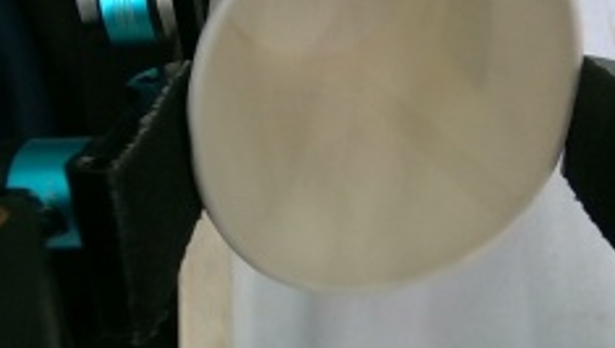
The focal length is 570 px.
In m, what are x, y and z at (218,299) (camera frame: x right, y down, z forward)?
(-0.027, 0.038, 0.179)

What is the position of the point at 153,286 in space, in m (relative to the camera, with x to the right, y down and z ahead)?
(-0.021, 0.015, 0.079)

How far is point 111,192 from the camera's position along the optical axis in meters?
0.068

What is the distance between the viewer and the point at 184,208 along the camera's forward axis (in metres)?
0.088

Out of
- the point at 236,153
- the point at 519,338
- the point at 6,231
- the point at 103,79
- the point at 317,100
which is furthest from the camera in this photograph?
the point at 103,79

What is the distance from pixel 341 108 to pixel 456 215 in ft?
0.110

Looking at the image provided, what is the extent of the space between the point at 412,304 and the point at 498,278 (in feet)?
0.095

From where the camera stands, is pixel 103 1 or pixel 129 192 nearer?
pixel 129 192

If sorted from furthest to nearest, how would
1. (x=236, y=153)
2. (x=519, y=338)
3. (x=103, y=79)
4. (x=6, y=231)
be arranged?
(x=103, y=79)
(x=519, y=338)
(x=236, y=153)
(x=6, y=231)

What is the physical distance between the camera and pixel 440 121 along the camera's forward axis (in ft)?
0.357

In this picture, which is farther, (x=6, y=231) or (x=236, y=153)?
(x=236, y=153)

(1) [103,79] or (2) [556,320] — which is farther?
(1) [103,79]

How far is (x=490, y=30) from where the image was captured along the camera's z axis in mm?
99

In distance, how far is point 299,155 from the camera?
0.350 feet

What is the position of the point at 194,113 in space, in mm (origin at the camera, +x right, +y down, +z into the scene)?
(-16, -9, 82)

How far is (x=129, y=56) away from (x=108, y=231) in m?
0.254

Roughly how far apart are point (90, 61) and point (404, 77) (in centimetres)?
23.5

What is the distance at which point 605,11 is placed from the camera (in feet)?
0.650

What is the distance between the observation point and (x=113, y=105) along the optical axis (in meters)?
0.300

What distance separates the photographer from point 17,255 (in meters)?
0.064

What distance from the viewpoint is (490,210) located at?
3.93 inches

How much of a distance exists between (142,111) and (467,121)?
0.058 meters

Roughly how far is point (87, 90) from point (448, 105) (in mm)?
242
